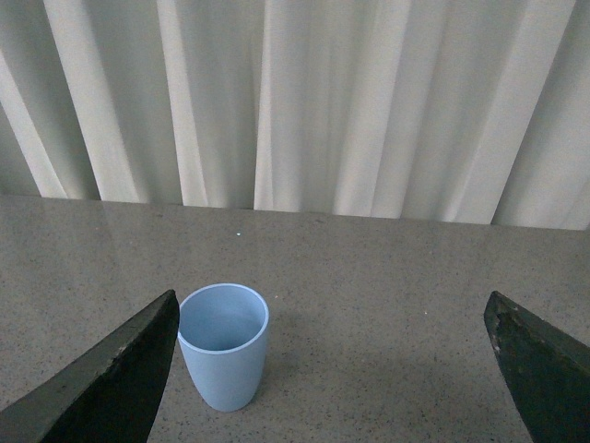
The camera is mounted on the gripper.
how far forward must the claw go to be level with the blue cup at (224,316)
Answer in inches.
7.5 inches
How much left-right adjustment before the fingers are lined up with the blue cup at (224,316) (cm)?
left 7.7 centimetres
